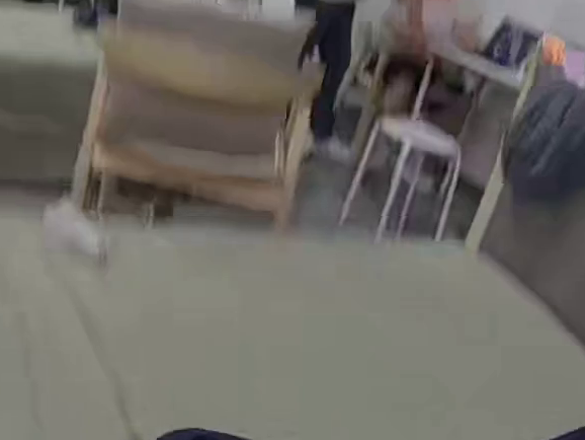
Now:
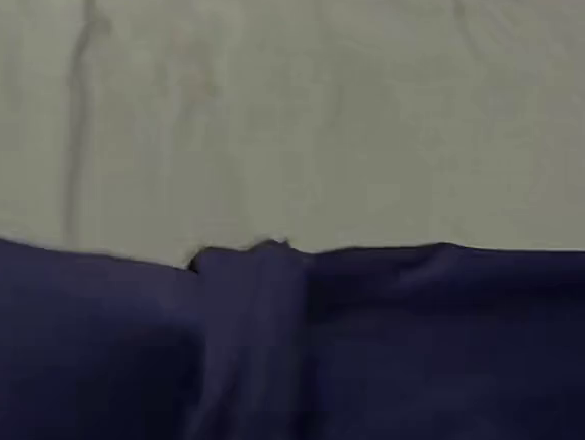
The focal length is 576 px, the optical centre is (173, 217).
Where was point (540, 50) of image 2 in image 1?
[485, 414]
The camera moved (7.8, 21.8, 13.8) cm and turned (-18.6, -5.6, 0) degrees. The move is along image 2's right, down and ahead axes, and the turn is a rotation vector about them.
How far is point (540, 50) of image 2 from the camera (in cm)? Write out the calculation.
Same point in image 1: (485, 414)
Lens distortion: too large to triangulate
Estimated depth: about 51.1 cm
